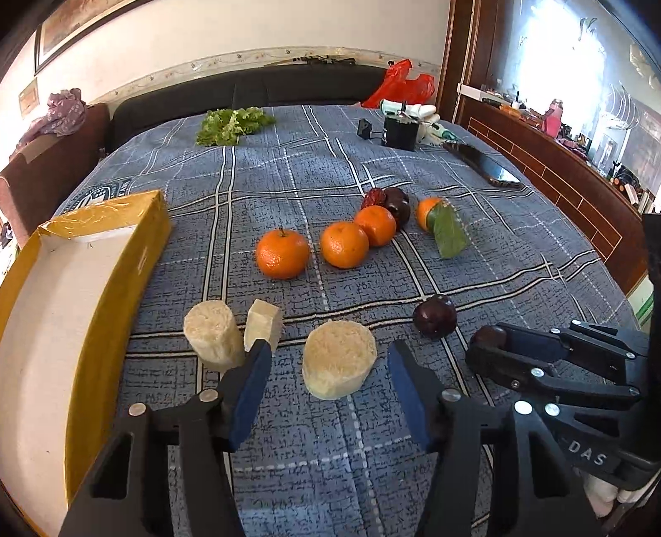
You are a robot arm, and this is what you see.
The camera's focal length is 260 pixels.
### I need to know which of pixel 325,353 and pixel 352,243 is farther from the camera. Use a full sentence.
Of pixel 325,353 and pixel 352,243, the more distant from the viewpoint is pixel 352,243.

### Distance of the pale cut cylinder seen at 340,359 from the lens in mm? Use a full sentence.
From the viewpoint of this photo, the pale cut cylinder seen at 340,359 is 111 mm away.

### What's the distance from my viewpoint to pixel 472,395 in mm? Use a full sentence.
Along the camera's viewing axis, pixel 472,395 is 124 mm out.

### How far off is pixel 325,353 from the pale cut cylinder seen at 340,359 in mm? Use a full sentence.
The direct distance between the pale cut cylinder seen at 340,359 and pixel 325,353 works out to 7 mm.

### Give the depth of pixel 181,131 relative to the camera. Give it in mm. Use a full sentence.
The estimated depth of pixel 181,131 from the camera is 433 mm.

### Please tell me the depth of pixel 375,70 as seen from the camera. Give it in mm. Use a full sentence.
In camera coordinates, pixel 375,70 has a depth of 1176 mm.

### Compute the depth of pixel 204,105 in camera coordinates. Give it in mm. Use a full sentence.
From the lens, pixel 204,105 is about 1077 mm away.

